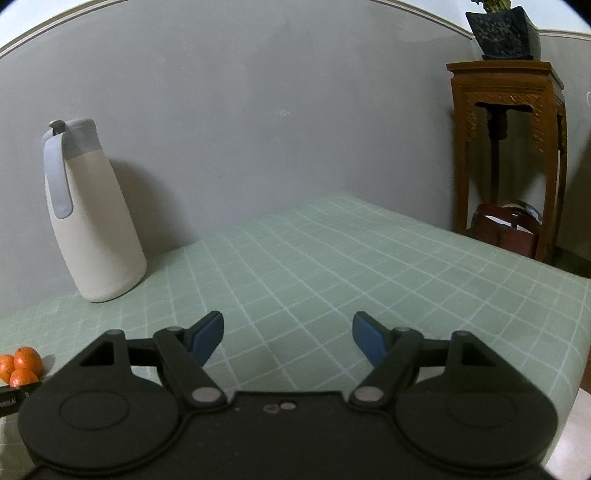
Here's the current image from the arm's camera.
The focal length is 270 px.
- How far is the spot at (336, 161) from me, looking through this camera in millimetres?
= 570
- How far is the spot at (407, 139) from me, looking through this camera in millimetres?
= 634
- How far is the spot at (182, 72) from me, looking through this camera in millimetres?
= 389
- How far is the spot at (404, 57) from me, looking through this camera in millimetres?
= 553
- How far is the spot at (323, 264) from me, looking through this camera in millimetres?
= 338
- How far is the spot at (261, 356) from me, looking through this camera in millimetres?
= 214
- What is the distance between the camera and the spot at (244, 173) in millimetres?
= 499
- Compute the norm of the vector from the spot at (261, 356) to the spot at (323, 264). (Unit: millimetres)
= 156
